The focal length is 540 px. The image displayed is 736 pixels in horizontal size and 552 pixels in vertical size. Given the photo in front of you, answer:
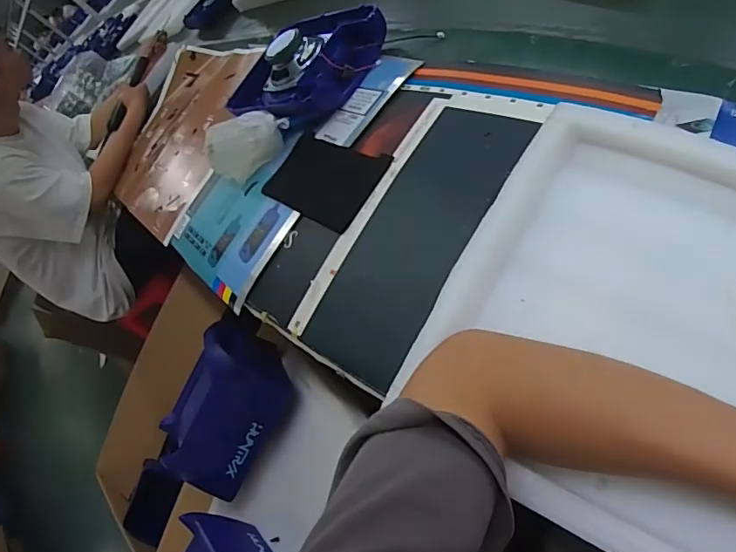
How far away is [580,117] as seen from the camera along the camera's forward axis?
388mm

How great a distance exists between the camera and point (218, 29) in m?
1.33

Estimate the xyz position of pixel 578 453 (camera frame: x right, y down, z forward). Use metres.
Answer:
(0.113, 0.097, 0.263)

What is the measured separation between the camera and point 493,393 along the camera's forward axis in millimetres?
289

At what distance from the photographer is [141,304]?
1770 mm

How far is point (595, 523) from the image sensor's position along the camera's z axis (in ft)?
0.88

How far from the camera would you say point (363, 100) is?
2.119 ft

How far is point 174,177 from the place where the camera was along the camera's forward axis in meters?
0.91

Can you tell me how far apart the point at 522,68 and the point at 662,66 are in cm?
14.8

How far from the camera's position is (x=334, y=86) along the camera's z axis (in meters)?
0.67

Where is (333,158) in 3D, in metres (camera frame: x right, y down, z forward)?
(-0.058, -0.175, 0.798)

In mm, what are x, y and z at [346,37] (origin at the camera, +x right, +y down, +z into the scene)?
(-50, -324, 684)

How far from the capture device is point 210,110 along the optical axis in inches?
37.43
